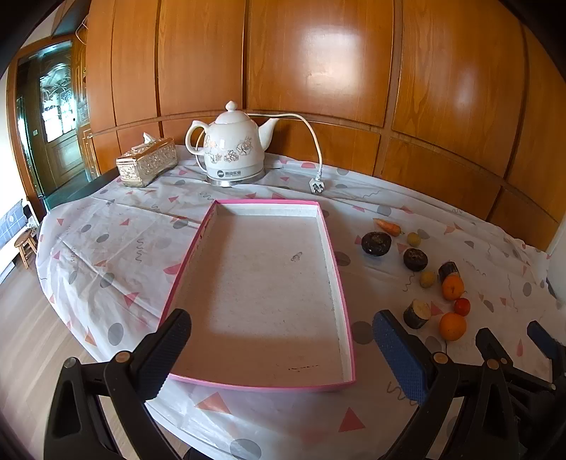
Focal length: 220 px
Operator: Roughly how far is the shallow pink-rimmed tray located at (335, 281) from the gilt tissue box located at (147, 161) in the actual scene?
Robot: A straight line from the shallow pink-rimmed tray located at (335, 281) to the gilt tissue box located at (147, 161) would be 57.2 centimetres long.
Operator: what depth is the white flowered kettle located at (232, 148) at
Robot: In camera coordinates, the white flowered kettle located at (232, 148) has a depth of 43.2 centimetres.
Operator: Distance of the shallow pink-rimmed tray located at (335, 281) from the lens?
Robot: Looking through the camera, the shallow pink-rimmed tray located at (335, 281) is about 24.8 centimetres away.
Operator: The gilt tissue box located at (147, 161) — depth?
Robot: Relative to the camera, the gilt tissue box located at (147, 161) sits at a depth of 49.1 centimetres.
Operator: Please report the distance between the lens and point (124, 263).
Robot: The range from the camera to point (124, 263) is 28.5 centimetres.
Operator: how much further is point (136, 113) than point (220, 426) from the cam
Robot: From the viewpoint, point (136, 113) is farther than point (220, 426) by approximately 49.0 centimetres.
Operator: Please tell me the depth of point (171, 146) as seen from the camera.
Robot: The depth of point (171, 146) is 56.1 centimetres.
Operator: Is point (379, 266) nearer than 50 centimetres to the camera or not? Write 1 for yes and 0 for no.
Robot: 1
